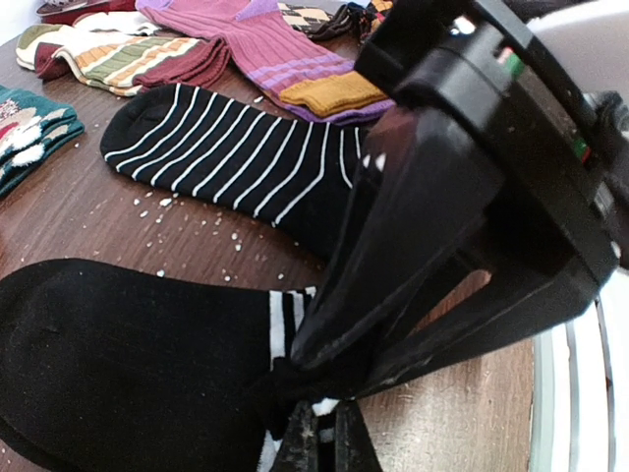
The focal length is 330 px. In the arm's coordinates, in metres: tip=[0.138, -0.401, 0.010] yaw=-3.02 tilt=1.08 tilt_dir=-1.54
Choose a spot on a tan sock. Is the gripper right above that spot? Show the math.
Tan sock: pixel (335, 93)
Where the gripper would land: (324, 416)
Offset right in the picture ~ 0.004 m
Offset up in the picture ~ 0.183 m
Picture right, in the arm's axes = (cos(yaw), sin(yaw)) = (cos(-3.02), sin(-3.02)) = (-0.993, -0.121)
Picture up, in the arm's axes = (-sin(yaw), cos(yaw)) = (0.121, -0.993)
Move = offset right * picture right + offset up * picture up = 0.004 * (-0.993, -0.121) + 0.183 * (0.121, -0.993) = (0.018, -0.182) m
Target = tip + move = (0.138, -0.401) + (0.018, -0.182) = (0.156, -0.583) m
Distance to move = sqrt(0.018**2 + (-0.182)**2) = 0.183 m
Lined up (within 0.02 m)? 0.183 >= 0.02, so no
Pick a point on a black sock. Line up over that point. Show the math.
Black sock: pixel (187, 140)
Where the gripper would land: (324, 416)
Offset right in the picture ~ -0.077 m
Offset up in the picture ~ 0.130 m
Picture right, in the arm's axes = (cos(yaw), sin(yaw)) = (cos(-3.02), sin(-3.02)) = (-0.993, -0.121)
Picture up, in the arm's axes = (-sin(yaw), cos(yaw)) = (0.121, -0.993)
Move = offset right * picture right + offset up * picture up = -0.077 * (-0.993, -0.121) + 0.130 * (0.121, -0.993) = (0.092, -0.120) m
Target = tip + move = (0.138, -0.401) + (0.092, -0.120) = (0.230, -0.521) m
Distance to move = sqrt(0.092**2 + (-0.120)**2) = 0.151 m
Already lined up (within 0.02 m)? 0.151 >= 0.02, so no
